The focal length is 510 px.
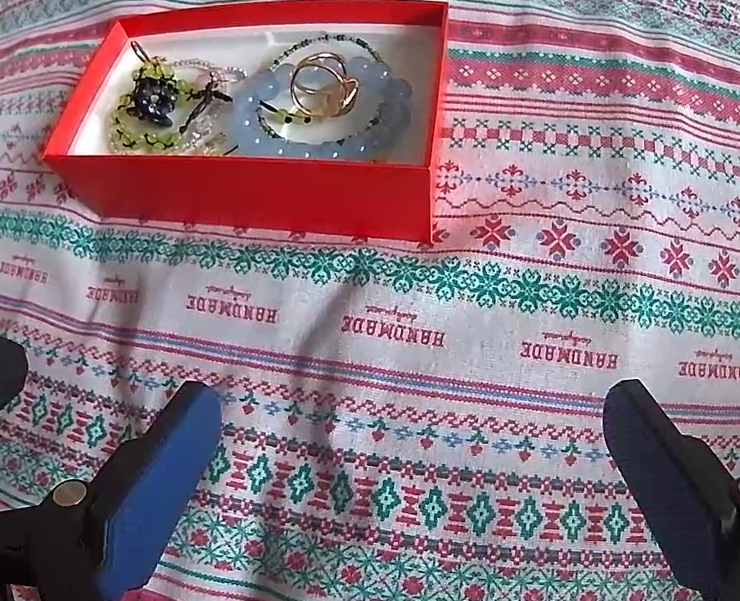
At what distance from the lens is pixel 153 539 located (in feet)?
0.24

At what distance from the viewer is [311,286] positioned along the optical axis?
0.21 meters

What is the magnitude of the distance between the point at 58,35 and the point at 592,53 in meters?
0.37

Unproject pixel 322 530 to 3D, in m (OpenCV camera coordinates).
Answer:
(-0.020, 0.088, 0.179)

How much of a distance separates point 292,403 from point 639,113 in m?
0.22

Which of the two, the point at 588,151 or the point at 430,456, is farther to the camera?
the point at 588,151

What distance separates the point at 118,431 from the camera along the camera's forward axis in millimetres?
209

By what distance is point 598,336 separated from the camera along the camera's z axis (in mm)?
191

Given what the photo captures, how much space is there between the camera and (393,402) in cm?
19.7

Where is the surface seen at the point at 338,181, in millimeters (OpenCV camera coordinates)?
(-12, -44, 183)

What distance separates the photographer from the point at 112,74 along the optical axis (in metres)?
0.23

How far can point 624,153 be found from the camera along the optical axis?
211 millimetres

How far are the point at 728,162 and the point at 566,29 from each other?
4.61 inches

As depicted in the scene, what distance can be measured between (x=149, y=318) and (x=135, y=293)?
0.02 m

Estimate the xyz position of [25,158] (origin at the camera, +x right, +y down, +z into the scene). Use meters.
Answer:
(-0.218, -0.080, 0.252)

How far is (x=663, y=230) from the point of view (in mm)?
199

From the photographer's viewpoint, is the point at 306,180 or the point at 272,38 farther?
the point at 272,38

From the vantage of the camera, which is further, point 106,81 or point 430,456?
point 106,81

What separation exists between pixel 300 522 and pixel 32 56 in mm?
359

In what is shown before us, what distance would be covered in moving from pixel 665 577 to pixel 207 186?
24.9 centimetres

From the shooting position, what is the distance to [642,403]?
86mm
